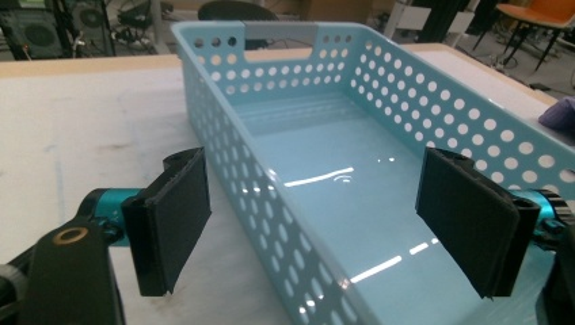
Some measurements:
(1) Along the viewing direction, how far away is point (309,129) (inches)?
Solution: About 12.0 in.
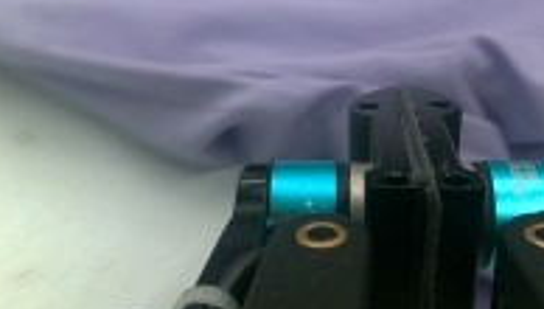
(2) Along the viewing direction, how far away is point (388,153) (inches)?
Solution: About 3.5 in.
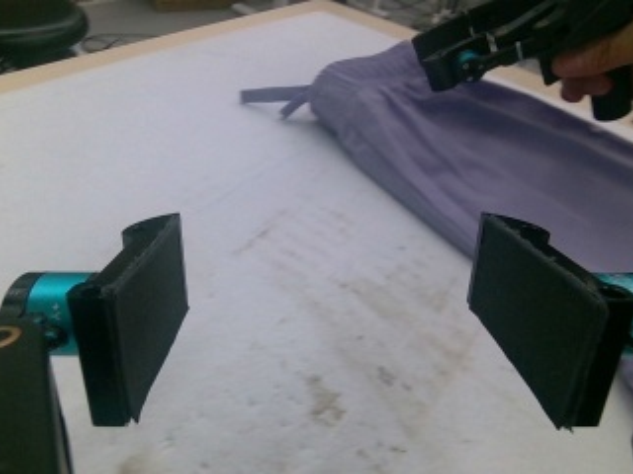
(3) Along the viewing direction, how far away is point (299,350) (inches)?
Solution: About 7.6 in.
